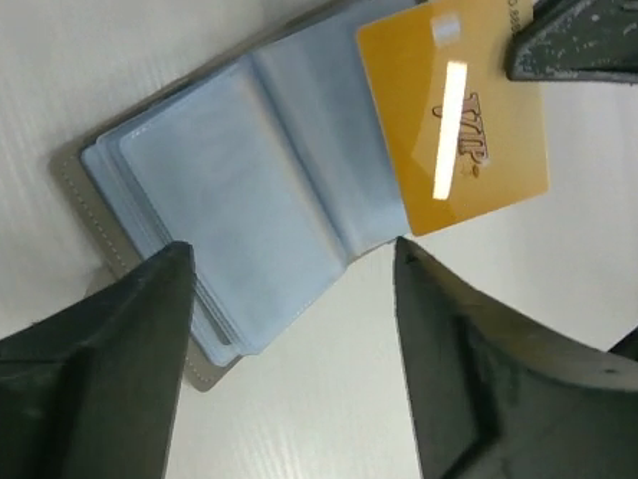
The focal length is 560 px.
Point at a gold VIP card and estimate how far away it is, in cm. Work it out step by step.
Location: (463, 130)
Edges: (383, 127), (533, 83)
Size in the image = sqrt((533 - 383)**2 + (127 - 83)**2) = 156 px
True size ~ 5.1 cm
Depth = focal length * true size / size in the image = 560 * 5.1 / 156 = 18.3 cm
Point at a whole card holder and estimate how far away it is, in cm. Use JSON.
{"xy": [118, 249], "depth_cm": 19.0}
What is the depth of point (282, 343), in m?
0.233
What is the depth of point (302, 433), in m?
0.243
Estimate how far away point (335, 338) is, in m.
0.248
